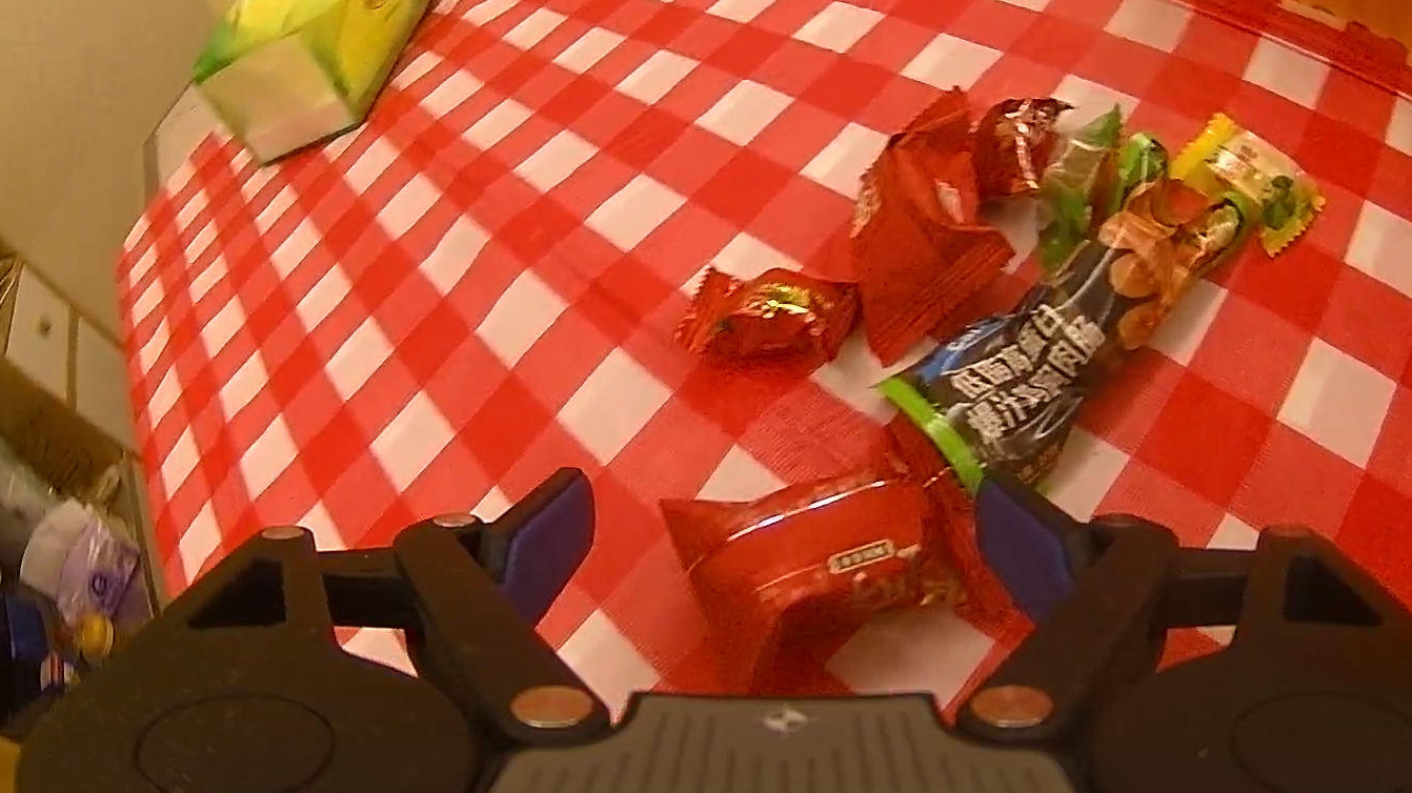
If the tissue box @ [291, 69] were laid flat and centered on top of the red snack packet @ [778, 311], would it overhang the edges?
yes
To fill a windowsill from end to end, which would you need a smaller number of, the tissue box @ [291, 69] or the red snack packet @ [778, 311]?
the tissue box
